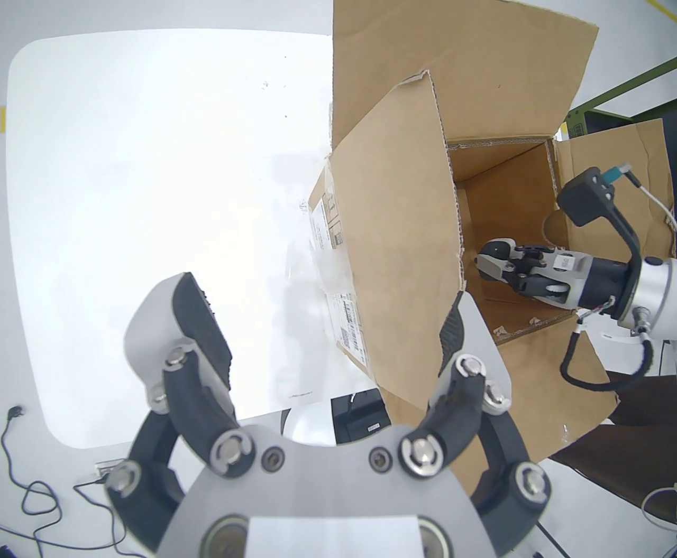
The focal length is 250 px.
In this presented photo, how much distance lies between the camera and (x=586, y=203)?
0.20 meters

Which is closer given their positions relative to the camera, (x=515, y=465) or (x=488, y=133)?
(x=515, y=465)

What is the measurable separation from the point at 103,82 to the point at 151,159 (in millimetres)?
132

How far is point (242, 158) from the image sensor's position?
0.38 meters

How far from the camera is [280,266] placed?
39.3 cm

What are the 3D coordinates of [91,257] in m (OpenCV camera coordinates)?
(-0.327, -0.036, 0.330)

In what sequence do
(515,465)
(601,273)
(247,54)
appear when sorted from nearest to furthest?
(515,465) < (601,273) < (247,54)

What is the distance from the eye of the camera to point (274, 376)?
1.291 ft

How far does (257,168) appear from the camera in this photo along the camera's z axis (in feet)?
1.25

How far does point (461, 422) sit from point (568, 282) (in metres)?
0.28

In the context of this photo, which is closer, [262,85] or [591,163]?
[591,163]

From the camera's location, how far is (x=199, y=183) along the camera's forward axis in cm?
36.2

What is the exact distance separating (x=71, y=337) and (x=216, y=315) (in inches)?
7.70

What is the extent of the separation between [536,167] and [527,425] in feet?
1.07

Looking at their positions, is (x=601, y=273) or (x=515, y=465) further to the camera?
(x=601, y=273)

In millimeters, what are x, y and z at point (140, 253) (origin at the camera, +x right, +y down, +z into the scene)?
(-265, -41, 346)

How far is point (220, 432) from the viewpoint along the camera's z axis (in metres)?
0.06

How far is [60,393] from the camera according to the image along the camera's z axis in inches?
12.66

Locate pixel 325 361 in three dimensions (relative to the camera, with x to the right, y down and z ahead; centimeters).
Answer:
(-0.7, 12.7, 41.2)

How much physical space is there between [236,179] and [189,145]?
81 millimetres

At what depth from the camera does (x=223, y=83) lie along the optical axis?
36.6cm

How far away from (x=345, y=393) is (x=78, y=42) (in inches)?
26.53

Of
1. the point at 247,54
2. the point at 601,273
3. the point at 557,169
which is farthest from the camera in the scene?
the point at 247,54
